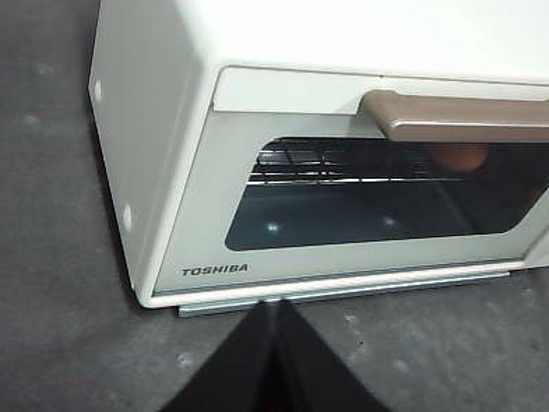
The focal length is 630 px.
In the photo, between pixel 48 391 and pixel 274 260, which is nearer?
pixel 48 391

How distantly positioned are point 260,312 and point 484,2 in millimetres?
331

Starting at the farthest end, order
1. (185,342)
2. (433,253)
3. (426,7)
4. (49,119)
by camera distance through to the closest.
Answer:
(49,119), (433,253), (185,342), (426,7)

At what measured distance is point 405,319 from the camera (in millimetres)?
470

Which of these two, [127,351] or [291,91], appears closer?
[291,91]

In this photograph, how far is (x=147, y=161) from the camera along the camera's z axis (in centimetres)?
34.2

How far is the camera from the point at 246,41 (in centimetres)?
26.5

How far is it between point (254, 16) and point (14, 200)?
0.24m

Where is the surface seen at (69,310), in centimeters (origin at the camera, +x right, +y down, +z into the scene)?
(-12.5, 6.3, 39.1)

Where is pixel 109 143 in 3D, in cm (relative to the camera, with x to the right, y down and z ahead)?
(-11.2, -4.3, 42.8)

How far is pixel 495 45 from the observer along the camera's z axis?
34.1 cm

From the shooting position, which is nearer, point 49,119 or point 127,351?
point 127,351

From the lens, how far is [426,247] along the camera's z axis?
1.447 ft

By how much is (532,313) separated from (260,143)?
324mm

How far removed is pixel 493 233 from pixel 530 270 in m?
0.12

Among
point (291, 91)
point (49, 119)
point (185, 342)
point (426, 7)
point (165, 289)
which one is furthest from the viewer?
point (49, 119)

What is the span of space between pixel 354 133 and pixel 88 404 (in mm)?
205

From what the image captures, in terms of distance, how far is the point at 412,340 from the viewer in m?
0.46

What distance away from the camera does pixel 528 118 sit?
1.051 feet

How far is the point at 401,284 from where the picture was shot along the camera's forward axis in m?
0.46

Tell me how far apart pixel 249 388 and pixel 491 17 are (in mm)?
335

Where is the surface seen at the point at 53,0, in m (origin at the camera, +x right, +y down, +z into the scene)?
(-0.223, -0.208, 0.631)

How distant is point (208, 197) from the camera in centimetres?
32.2
